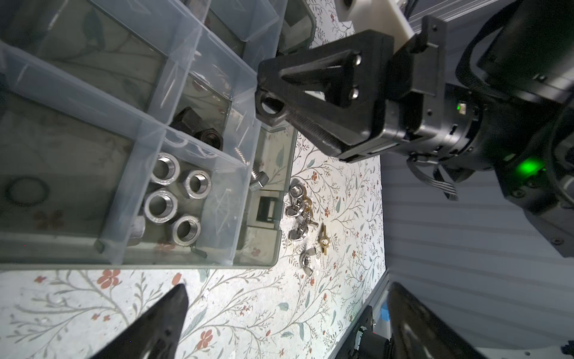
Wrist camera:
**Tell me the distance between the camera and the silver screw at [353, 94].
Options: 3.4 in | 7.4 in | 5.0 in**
5.0 in

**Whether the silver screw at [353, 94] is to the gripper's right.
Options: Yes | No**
Yes

